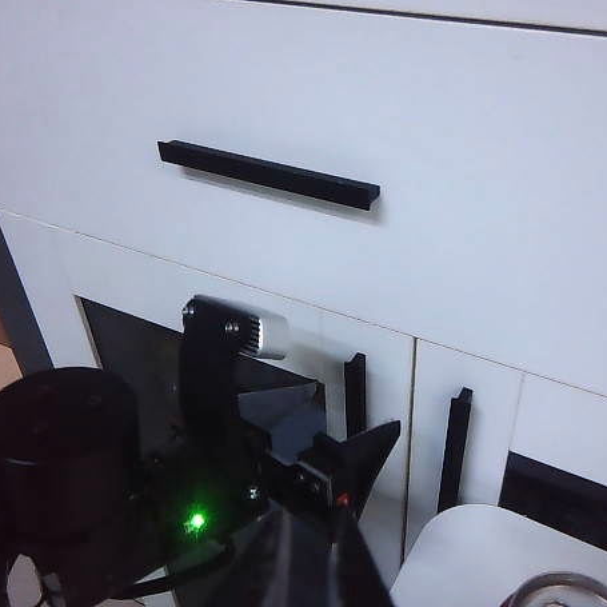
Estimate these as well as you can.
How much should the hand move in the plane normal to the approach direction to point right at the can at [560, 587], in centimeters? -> right by 13 cm / down by 27 cm
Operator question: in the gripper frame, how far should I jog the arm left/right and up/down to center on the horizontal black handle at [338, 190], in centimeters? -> left by 1 cm / down by 5 cm
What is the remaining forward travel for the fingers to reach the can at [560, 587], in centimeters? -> roughly 16 cm
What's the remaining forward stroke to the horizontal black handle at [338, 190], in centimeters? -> roughly 25 cm
